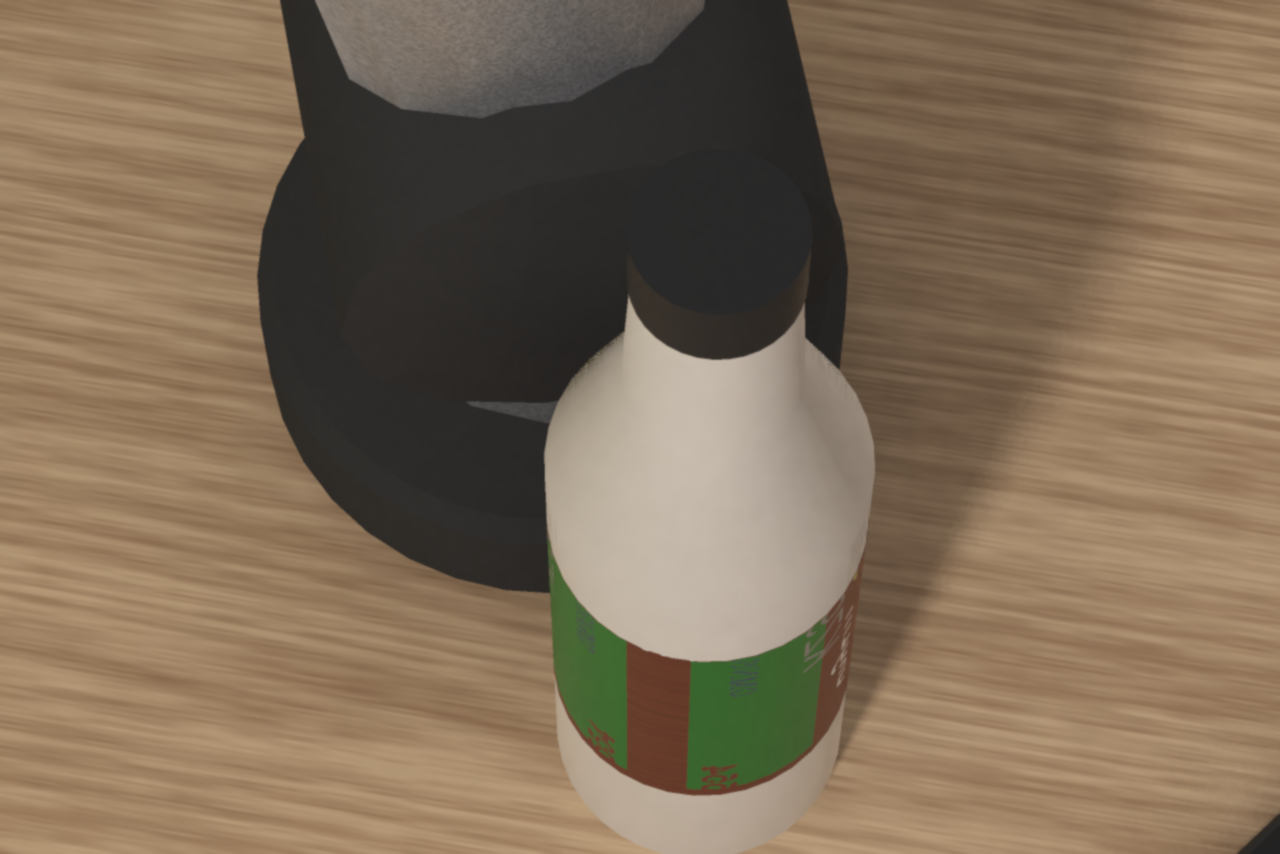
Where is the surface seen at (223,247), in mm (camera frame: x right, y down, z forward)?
(-92, -40, 936)

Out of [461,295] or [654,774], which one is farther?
[654,774]

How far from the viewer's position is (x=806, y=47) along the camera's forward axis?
0.957 meters

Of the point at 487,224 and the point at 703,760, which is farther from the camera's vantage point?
the point at 703,760

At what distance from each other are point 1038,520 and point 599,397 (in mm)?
196

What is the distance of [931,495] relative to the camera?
91.2 centimetres

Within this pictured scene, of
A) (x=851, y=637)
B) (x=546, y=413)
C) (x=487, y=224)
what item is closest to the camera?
(x=487, y=224)

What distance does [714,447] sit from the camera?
0.719m

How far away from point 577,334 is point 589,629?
0.060m

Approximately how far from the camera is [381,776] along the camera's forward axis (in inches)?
34.86

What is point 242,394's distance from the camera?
0.921 meters

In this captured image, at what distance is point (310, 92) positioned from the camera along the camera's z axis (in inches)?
31.30

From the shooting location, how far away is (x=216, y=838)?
0.880m

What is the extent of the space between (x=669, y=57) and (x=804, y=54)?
198mm

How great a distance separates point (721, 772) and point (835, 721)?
0.112ft

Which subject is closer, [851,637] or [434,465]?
[851,637]

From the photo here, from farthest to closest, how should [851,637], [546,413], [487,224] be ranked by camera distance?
[546,413] → [851,637] → [487,224]

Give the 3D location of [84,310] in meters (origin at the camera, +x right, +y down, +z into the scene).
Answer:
(-0.122, -0.026, 0.930)

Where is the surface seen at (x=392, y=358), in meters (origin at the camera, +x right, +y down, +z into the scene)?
(-0.047, -0.013, 0.801)

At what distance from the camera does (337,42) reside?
2.500 feet

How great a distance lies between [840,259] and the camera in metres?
0.899

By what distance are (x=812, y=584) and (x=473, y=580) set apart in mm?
157

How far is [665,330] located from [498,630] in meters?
0.225
